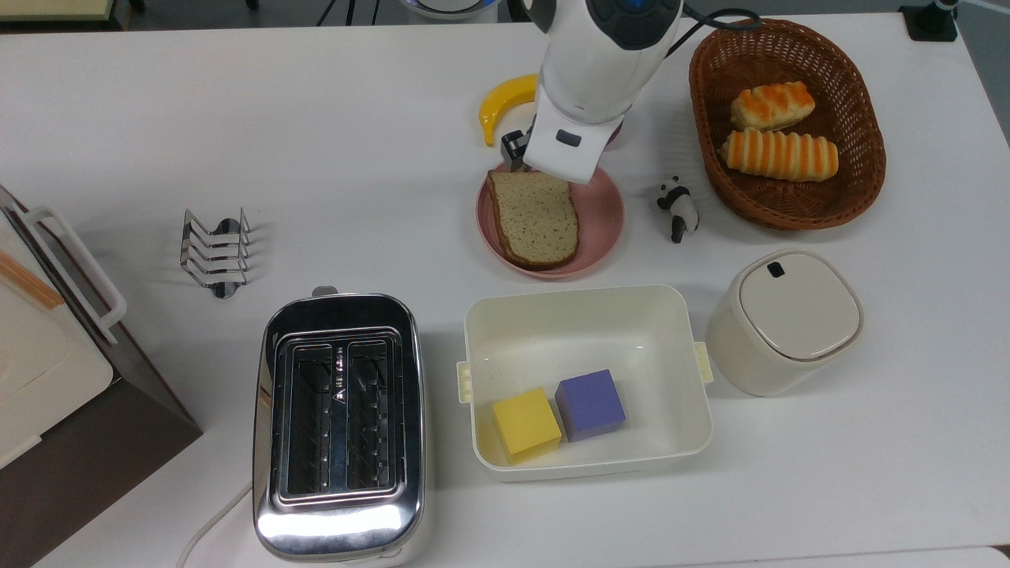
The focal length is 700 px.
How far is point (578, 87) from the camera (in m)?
0.55
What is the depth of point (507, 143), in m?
0.72
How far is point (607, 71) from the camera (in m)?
0.51
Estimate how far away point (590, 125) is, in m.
0.61
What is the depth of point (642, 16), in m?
0.48
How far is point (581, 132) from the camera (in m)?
0.61
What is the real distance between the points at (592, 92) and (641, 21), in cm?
7.7
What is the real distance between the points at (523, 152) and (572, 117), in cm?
12.4
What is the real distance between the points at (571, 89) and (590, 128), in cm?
5.9
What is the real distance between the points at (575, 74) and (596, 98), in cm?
3.0
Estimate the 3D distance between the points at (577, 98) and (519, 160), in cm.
17.4
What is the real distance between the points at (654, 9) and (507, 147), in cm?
27.3
